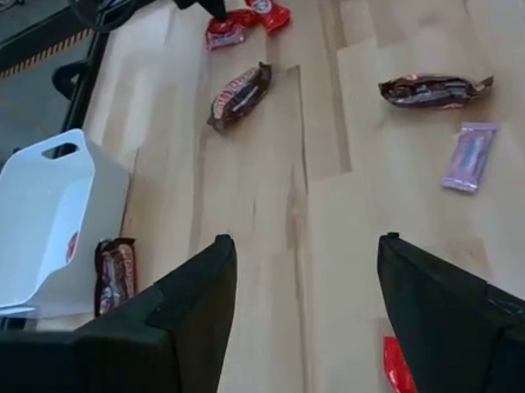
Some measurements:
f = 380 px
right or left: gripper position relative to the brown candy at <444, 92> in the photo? left
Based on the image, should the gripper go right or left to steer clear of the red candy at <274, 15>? right
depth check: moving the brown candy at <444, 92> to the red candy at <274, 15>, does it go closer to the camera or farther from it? farther
